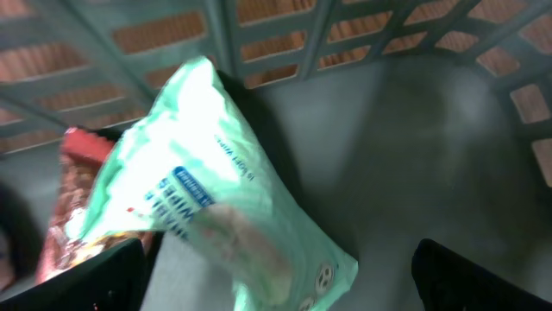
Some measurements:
The green packet, left or right of the fingertips, and how much? (in centimeters) Positive means right.
Answer:
-3.0
Forward gap along the tool axis between gripper tips and the green packet? (in centimeters)
Answer:
1.2
